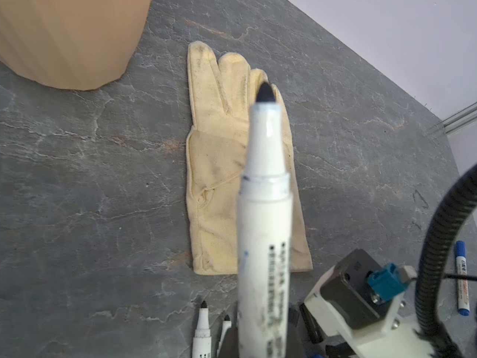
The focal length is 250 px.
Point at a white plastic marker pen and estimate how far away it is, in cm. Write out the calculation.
Position in the image: (265, 195)
Edge pixels: (237, 253), (288, 255)
Apparent size = √((288 − 237)² + (255 − 253)²) = 51 px
Actual size ≈ 1.2 cm
Depth = focal length × actual size ÷ apparent size = 250 × 1.2 ÷ 51 = 5.9 cm
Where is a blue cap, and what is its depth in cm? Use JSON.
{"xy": [460, 250], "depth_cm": 46.8}
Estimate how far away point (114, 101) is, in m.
0.224
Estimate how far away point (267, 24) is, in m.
0.394
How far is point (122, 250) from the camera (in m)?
0.189
